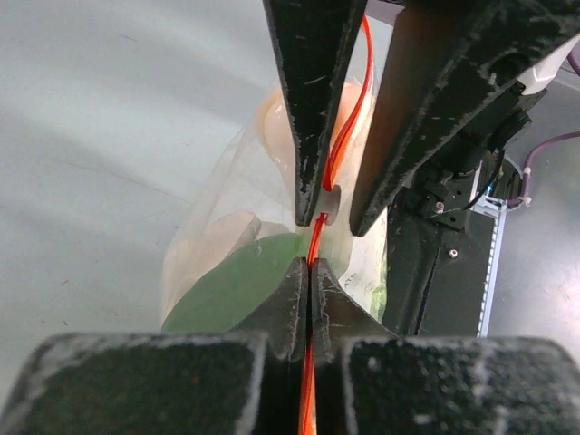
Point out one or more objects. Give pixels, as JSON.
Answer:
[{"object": "red-orange zipper", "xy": [342, 136]}]

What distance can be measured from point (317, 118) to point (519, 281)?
0.41 m

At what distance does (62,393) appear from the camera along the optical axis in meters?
0.03

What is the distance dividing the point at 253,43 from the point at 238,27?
0.04 meters

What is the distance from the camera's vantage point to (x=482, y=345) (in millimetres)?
32

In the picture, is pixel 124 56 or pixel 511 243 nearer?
pixel 511 243

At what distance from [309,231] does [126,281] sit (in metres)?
0.28

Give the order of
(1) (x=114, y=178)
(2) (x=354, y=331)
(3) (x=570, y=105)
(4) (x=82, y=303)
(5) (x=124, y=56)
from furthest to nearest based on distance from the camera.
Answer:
(3) (x=570, y=105) > (5) (x=124, y=56) > (1) (x=114, y=178) > (4) (x=82, y=303) > (2) (x=354, y=331)

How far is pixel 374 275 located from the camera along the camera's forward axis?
18.2 centimetres

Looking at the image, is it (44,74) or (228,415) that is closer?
(228,415)

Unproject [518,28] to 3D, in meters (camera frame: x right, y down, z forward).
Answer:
(0.043, -0.035, 0.069)

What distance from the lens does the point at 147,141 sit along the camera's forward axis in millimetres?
447

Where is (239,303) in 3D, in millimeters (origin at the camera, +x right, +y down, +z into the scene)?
(-21, 36, 167)

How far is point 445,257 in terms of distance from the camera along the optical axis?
40.9cm

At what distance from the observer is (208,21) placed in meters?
0.56

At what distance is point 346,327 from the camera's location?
8.1 cm

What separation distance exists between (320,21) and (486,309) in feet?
1.28

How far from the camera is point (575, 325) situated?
1.278 feet
